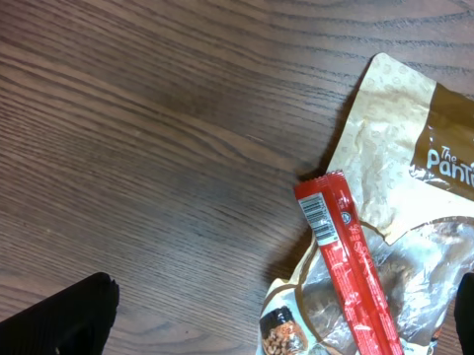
Expressed in the hand's own frame, the displacement to the brown header is twelve centimetres to the right, zero centimetres up and eleven centimetres forward.
The left-right offset of the beige snack pouch with respect to the end effector is eleven centimetres to the right.
Measured along the approach axis, the fingertips are short of the beige snack pouch by ten centimetres.
Right now, the red stick pack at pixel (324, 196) is eleven centimetres from the gripper tips.
